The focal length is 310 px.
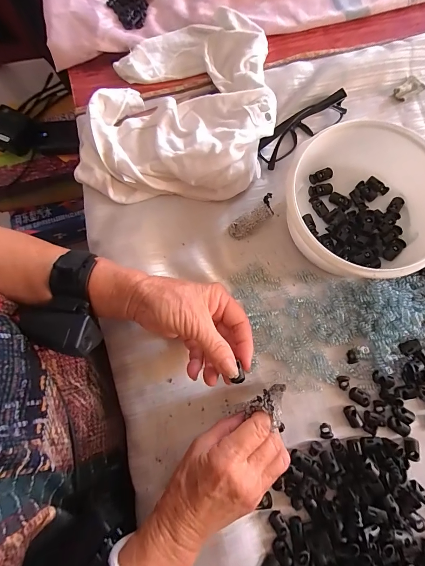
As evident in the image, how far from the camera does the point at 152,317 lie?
11.18 inches

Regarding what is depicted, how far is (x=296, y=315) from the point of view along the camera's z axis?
34.1 cm

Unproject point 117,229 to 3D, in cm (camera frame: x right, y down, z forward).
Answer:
(-11.3, -6.7, 37.4)

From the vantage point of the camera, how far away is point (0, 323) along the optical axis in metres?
0.279

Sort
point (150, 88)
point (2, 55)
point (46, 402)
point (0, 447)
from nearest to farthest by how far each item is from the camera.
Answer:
point (0, 447) → point (46, 402) → point (150, 88) → point (2, 55)

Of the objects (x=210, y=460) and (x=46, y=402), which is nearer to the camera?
(x=210, y=460)

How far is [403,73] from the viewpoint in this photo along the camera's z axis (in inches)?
14.89

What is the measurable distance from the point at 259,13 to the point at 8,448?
59.7 cm

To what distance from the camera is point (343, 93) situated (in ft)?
1.166

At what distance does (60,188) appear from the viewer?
797 millimetres

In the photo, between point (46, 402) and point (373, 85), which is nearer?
point (46, 402)

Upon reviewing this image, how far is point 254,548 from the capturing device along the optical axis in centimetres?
31.2

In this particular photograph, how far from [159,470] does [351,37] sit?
59.1cm

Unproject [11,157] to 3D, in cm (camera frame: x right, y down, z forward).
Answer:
(-46.1, -29.4, 71.4)

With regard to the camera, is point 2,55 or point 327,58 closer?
point 327,58

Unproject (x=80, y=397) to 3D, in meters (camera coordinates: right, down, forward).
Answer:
(-0.138, 0.118, 0.343)

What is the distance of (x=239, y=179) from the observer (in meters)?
0.345

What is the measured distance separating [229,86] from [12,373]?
39.0 centimetres

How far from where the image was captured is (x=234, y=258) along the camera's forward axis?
0.364m

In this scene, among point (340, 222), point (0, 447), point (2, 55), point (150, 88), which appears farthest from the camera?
point (2, 55)

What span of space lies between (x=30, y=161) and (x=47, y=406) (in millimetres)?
636

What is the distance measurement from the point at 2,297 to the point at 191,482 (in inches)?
9.53

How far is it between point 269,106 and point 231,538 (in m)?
0.448
